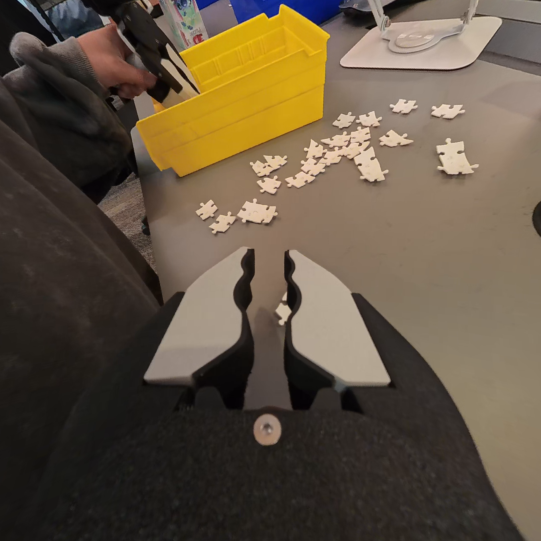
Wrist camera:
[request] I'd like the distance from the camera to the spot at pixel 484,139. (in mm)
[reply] That's 282 mm.
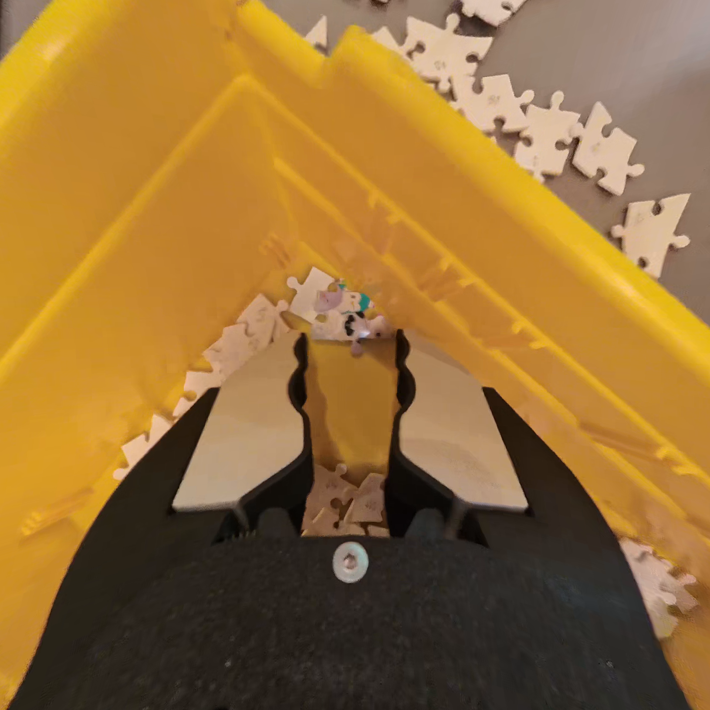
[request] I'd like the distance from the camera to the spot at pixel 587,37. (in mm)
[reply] That's 141 mm.
